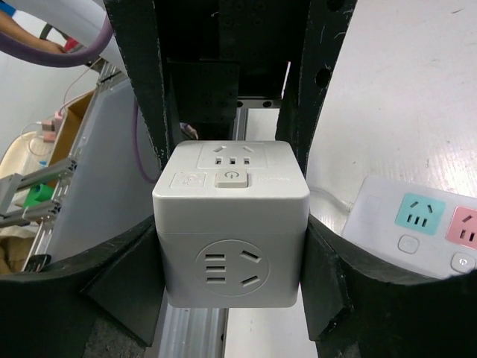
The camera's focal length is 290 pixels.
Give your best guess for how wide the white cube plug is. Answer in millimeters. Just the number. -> 57
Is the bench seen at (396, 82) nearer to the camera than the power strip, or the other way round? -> power strip
